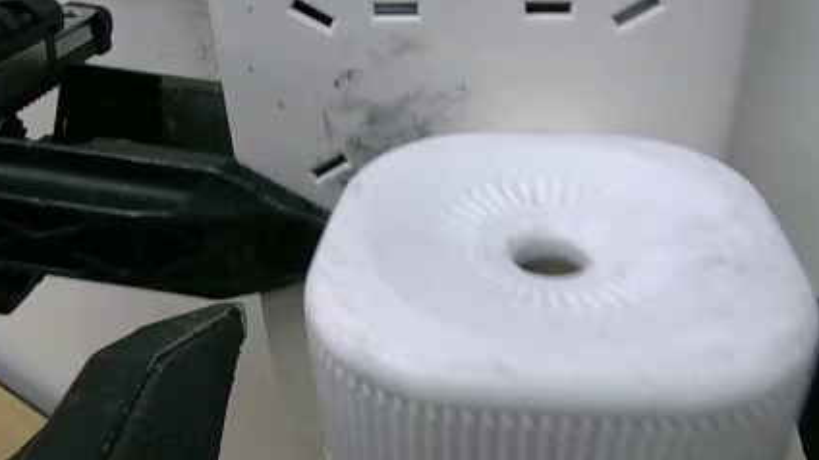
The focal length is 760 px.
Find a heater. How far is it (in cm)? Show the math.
Pixel: (559, 364)
Edge pixels: (312, 360), (797, 423)
Span in the image = √((797 − 312)² + (423 − 360)²) = 489 px
Physical span ≈ 5.0 cm
Distance from the camera = focal length × physical span / span in the image = 760 × 5.0 / 489 = 7.8 cm
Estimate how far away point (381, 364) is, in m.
0.073
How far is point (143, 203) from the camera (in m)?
0.126
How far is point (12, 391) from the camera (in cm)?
41.6
